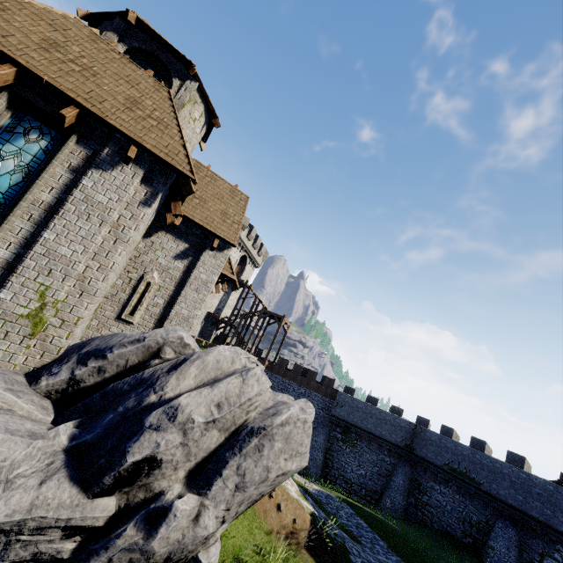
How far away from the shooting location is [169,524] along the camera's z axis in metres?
4.83

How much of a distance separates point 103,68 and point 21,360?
7.79 metres

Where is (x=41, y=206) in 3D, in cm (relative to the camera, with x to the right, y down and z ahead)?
(-546, -171, 641)

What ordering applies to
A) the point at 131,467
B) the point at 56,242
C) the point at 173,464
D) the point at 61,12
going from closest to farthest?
the point at 131,467 < the point at 173,464 < the point at 56,242 < the point at 61,12

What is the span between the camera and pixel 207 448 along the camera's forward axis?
5.60m

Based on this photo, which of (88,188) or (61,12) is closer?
(88,188)

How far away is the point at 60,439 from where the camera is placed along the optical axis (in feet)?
16.5

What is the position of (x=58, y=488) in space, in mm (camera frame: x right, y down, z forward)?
(-3543, 3292, 4473)

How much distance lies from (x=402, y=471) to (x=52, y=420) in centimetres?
3069

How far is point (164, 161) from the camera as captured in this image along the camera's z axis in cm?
727

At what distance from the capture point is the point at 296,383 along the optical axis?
3275cm

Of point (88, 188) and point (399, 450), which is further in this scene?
point (399, 450)

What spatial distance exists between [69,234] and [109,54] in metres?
5.93

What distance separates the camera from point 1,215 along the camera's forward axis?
6.21m

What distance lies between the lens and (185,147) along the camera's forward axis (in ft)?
26.7

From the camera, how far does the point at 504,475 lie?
70.1 ft

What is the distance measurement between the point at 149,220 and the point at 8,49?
4.54 meters

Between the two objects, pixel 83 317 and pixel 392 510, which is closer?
pixel 83 317

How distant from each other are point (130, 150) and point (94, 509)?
24.0 ft

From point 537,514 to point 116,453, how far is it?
91.8 ft

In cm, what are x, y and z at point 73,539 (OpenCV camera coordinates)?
(-348, 432, 471)

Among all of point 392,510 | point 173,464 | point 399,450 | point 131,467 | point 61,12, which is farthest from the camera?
point 399,450

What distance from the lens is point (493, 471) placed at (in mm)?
22000
